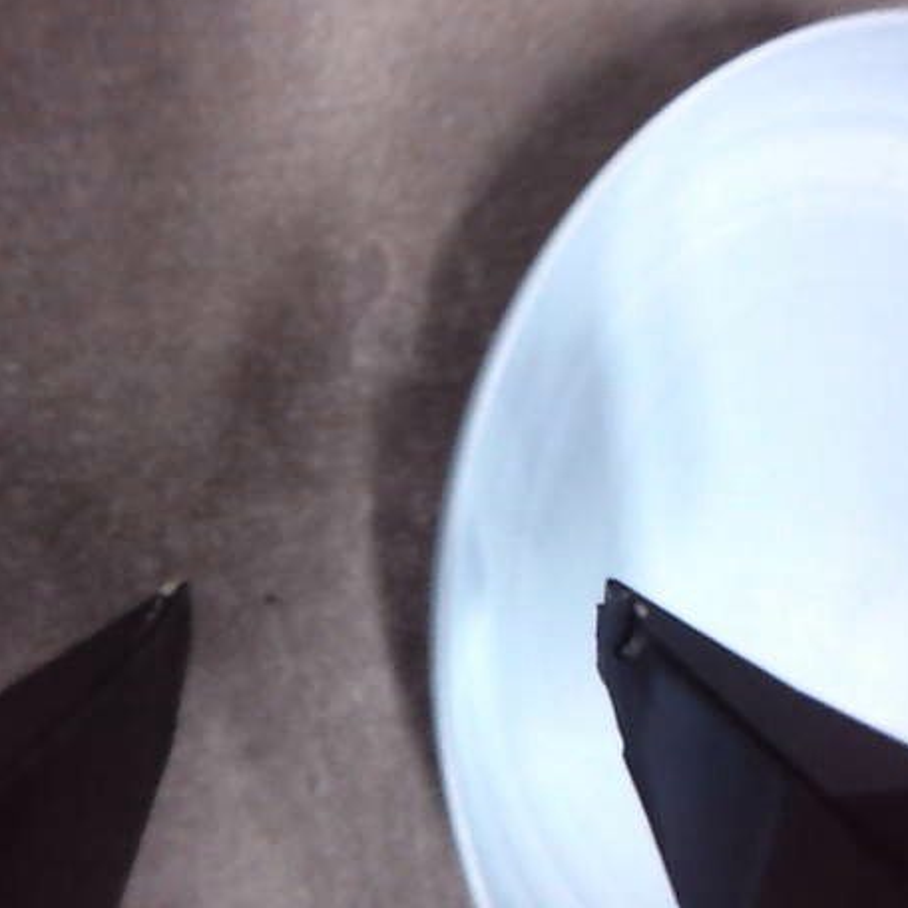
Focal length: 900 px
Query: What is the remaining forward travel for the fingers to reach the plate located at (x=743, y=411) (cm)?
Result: 4.0 cm
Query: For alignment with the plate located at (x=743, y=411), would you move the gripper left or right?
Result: Right
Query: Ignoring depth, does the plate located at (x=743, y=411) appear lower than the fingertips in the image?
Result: No
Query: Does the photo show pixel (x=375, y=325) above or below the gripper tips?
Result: Above
